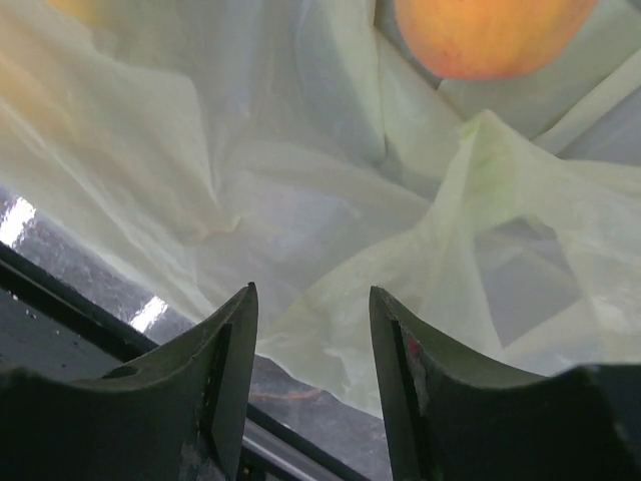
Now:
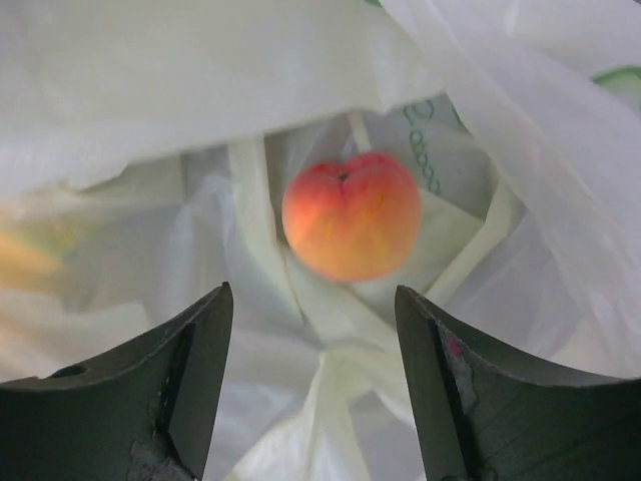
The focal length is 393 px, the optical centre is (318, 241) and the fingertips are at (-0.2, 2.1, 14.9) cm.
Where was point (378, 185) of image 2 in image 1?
out of view
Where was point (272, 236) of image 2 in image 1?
[366, 14]
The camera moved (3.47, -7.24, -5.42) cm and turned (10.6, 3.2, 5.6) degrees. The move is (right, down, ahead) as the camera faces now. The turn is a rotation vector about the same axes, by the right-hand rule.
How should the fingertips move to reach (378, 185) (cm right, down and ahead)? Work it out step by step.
In image 1: out of view, so can't triangulate
Depth by eye: about 20.0 cm
Right of the camera = (x - centre x) * depth / focal length = (378 - 318) * 20.0 / 393 = 3.1 cm
Down from the camera = (y - centre y) * depth / focal length = (185 - 241) * 20.0 / 393 = -2.8 cm
From the fingertips = (right, down, depth) - fingertips = (3.1, -2.8, 20.0) - (-0.2, 2.1, 14.9) = (3.3, -4.9, 5.1) cm
Between the fingers? no
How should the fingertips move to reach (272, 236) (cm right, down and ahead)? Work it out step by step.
In image 1: (366, 14)
Lens distortion: small
Without the rotation = (366, 14) rotated by (-10.6, -3.2, -5.6) degrees = (324, 101)
Disparity in y = 101 - 236 = -135 px
Pixels from centre = 101 - 241 = -140 px
Depth = (focal length * move down - pixels from centre * move ahead) / disparity = (393 * (-7.24) - (-140) * (-5.42)) / (-135) = (-2845.32 - 758.8) / (-135) = -3604.12 / (-135) = 26.7 cm
Right of the camera = (x - centre x) * depth / focal length = (272 - 318) * 26.7 / 393 = -3.1 cm
Down from the camera = (y - centre y) * depth / focal length = (236 - 241) * 26.7 / 393 = -0.3 cm
From the fingertips = (right, down, depth) - fingertips = (-3.1, -0.3, 26.7) - (-0.2, 2.1, 14.9) = (-2.9, -2.4, 11.8) cm
Between the fingers? no
